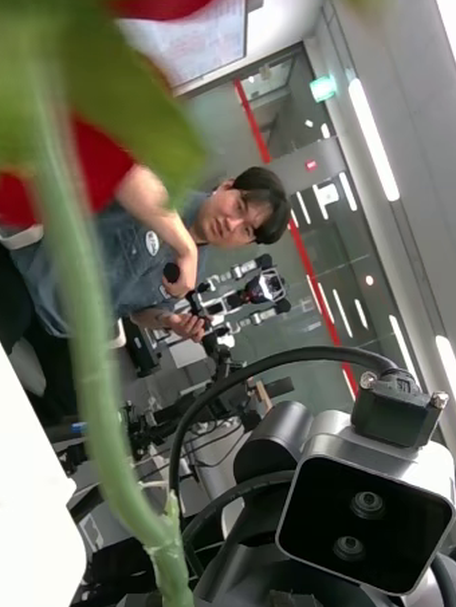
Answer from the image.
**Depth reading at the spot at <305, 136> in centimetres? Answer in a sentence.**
The scene depth at the spot at <305, 136> is 586 cm.

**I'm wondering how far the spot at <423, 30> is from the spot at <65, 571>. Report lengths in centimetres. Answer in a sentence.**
The spot at <65, 571> and the spot at <423, 30> are 378 cm apart.

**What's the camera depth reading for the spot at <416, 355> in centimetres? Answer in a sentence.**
The spot at <416, 355> appears at a camera distance of 595 cm.

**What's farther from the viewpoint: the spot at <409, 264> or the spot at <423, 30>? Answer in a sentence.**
Of the spot at <409, 264> and the spot at <423, 30>, the camera is farther from the spot at <409, 264>.

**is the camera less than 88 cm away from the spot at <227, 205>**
No.

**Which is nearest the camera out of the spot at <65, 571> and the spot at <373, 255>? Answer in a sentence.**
For the spot at <65, 571> versus the spot at <373, 255>, closer to the camera is the spot at <65, 571>.

